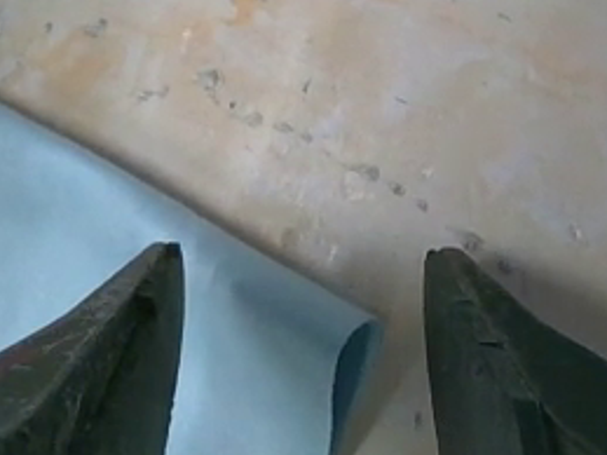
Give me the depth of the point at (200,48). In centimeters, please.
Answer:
about 18.2 centimeters
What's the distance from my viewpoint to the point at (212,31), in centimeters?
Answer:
about 18.1 centimeters
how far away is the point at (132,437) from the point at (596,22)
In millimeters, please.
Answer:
about 93 millimeters
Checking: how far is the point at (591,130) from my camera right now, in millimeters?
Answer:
about 142 millimeters
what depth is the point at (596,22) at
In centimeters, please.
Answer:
about 14.2 centimeters
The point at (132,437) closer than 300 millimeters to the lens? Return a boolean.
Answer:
true
